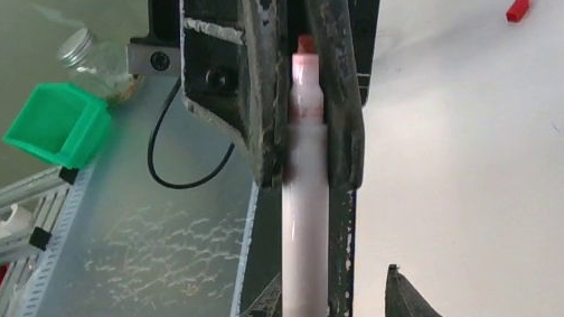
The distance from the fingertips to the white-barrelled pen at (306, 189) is 6.2 centimeters.
